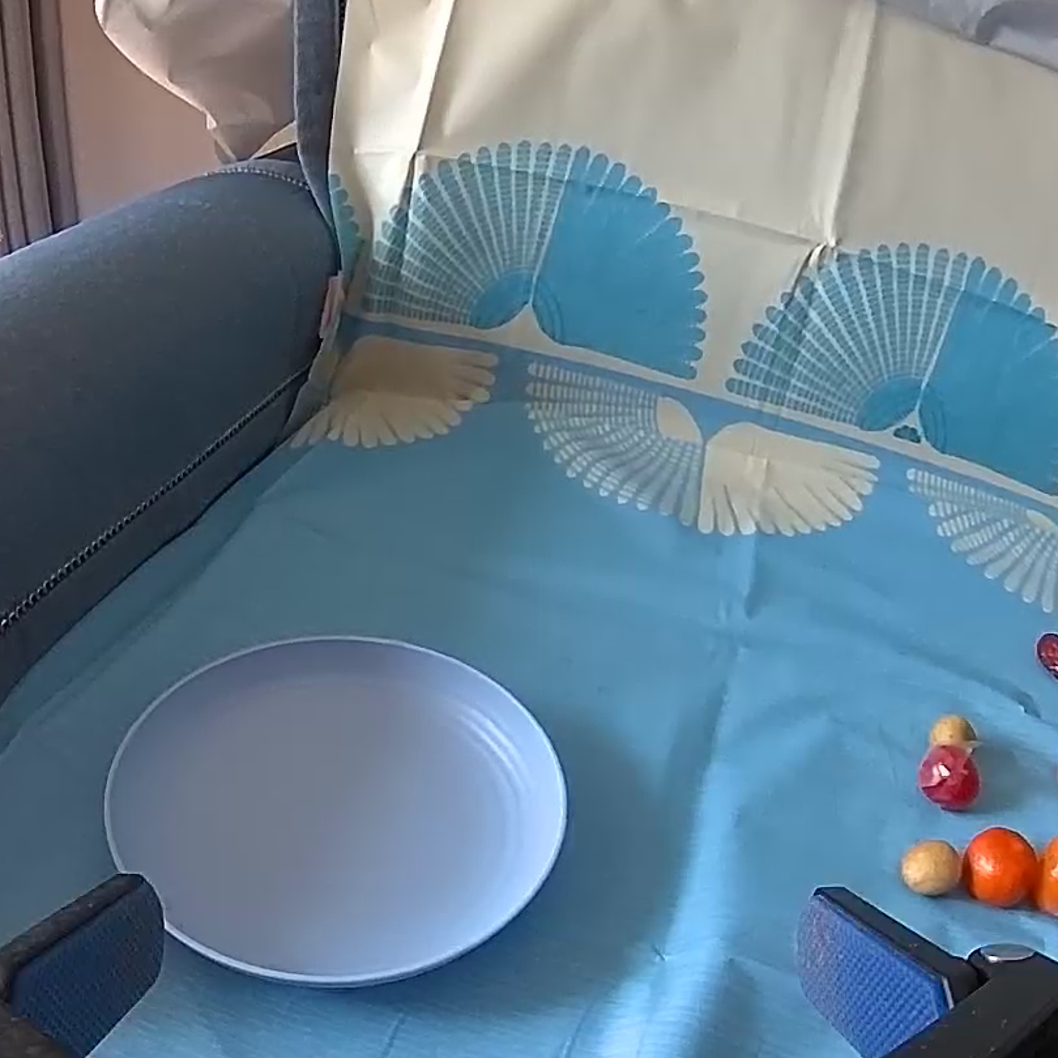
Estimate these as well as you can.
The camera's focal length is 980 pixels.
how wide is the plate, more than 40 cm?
nope
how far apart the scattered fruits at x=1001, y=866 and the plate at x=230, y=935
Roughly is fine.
They're about 34 cm apart.
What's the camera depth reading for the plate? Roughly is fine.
Around 37 cm.
